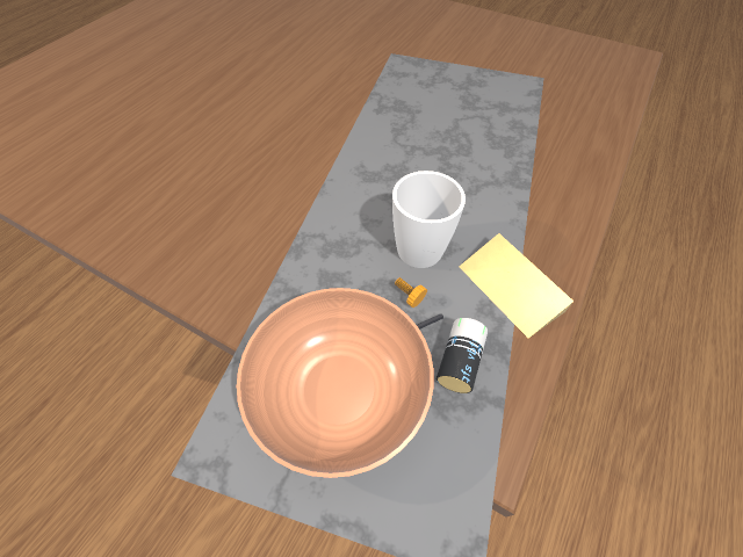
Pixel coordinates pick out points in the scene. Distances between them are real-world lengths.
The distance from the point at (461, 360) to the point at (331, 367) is 12.0cm.
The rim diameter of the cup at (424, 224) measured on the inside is 6.3cm.
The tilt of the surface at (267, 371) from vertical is 43°.
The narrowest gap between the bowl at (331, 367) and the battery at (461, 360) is 1.6cm.
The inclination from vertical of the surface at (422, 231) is 3°.
